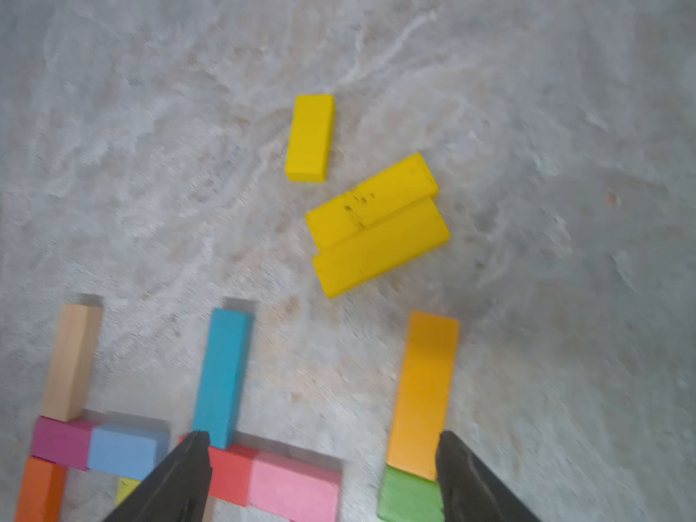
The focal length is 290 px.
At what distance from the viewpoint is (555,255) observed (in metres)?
0.20

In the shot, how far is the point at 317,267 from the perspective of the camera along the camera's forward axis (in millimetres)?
208

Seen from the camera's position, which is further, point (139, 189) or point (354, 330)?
point (139, 189)

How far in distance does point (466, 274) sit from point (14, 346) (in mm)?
408

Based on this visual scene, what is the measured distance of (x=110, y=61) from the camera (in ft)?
0.97

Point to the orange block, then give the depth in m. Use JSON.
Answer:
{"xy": [426, 393], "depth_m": 0.184}

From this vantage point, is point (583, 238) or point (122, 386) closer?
point (583, 238)

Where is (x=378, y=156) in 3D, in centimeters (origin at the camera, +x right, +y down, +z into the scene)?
(2.2, -7.5, 23.4)

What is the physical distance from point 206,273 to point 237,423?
0.11 metres

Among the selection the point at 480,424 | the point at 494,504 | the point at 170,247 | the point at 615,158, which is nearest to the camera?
the point at 494,504

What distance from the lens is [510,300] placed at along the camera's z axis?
202 mm

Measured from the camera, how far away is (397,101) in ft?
0.79

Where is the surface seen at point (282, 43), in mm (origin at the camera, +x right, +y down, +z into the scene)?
(-61, -181, 267)

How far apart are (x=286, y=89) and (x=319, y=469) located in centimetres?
28.1

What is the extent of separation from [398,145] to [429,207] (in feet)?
0.19

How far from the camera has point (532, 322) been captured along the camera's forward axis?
0.20 m

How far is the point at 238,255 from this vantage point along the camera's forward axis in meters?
0.23

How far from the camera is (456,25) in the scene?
0.24 m
